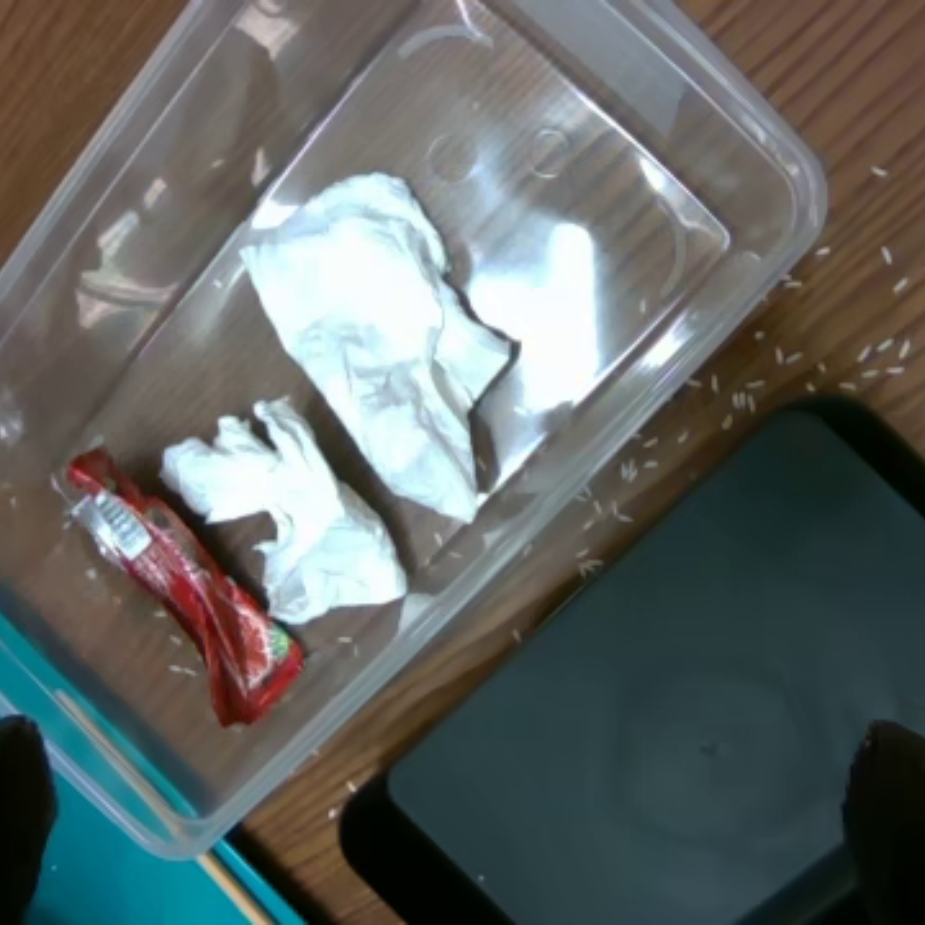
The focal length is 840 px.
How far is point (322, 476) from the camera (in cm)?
32.9
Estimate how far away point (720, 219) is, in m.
0.32
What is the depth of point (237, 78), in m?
0.29
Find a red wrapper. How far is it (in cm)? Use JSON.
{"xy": [147, 540], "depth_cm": 36.7}
